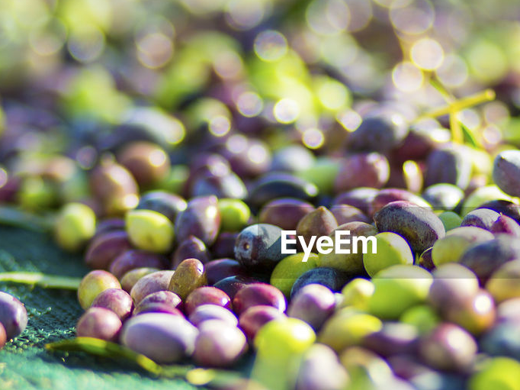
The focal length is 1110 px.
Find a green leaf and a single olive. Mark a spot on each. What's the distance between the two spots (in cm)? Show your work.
Green leaf: at (4, 216), depth ≈ 39.3 cm
Single olive: at (159, 336), depth ≈ 29.3 cm
Offset across the image ≈ 8.4 cm
Depth offset = 39.3 - 29.3 = 10.0 cm
Straight-line distance = √(offset across the image² + depth offset²) = √(8.4² + 10.0²) = 13.1 cm
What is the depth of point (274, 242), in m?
0.33
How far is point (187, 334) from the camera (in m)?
0.29
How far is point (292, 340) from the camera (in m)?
0.28
